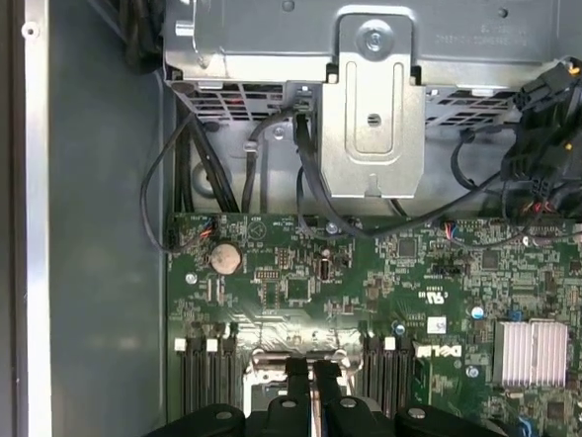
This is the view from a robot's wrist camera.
Question: distance the spot at (403, 154) and the spot at (379, 308)
Use centimetres.
Answer: 13

Question: Can you estimate how far the spot at (524, 427) is from the spot at (124, 422) (centimetres)?
Answer: 26

Question: Please identify which of the spot at (124, 422) and the spot at (524, 427) is nearest the camera.
Answer: spot at (124, 422)

Question: Camera distance of the spot at (430, 311) (centimetres)?
Answer: 27

Question: Find the distance between the spot at (403, 154) and the camera. Use centimetres.
Answer: 18

Question: closest to cam between the spot at (379, 308) and the spot at (48, 78)?
Answer: spot at (48, 78)

Question: Camera-to-spot at (153, 374) range (centimetres)?
Answer: 25

